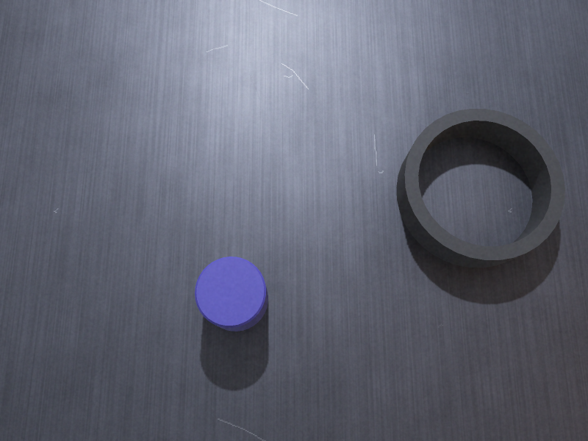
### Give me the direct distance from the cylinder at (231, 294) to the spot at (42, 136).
Straight line: 0.166 m.

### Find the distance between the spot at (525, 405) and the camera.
The camera is 0.292 m from the spot at (525, 405).

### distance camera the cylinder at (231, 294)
Looks like 0.272 m.

